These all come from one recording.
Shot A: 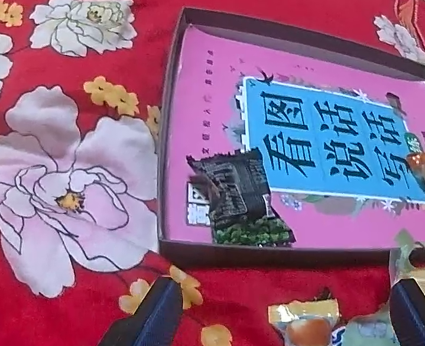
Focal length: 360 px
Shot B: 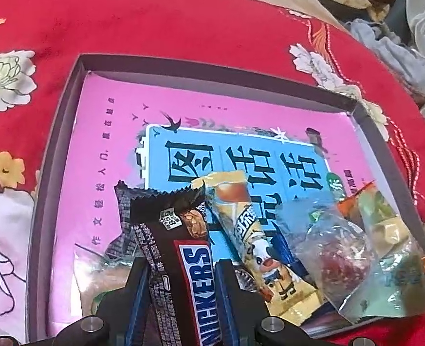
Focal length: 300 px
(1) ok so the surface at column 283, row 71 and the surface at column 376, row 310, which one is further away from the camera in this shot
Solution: The surface at column 283, row 71.
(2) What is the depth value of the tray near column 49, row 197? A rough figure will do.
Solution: Roughly 16 cm.
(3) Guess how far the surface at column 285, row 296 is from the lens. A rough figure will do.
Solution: Roughly 15 cm.
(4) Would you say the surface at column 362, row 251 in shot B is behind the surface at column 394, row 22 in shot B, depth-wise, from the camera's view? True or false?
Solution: False.
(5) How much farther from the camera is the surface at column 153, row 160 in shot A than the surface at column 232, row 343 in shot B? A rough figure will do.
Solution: 17 cm.
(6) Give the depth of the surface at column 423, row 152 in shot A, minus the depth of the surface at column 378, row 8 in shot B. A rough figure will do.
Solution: -107 cm.
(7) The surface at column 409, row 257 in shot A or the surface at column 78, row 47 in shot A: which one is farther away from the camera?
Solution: The surface at column 78, row 47 in shot A.
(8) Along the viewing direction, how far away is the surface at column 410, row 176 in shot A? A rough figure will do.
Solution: Roughly 29 cm.
